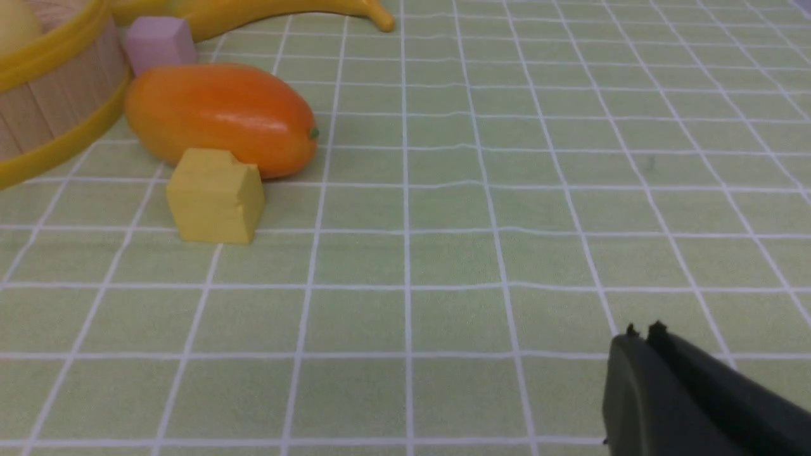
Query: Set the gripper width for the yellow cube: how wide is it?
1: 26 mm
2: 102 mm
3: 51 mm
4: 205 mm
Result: 3: 51 mm
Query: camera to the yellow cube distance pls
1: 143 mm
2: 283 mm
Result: 2: 283 mm
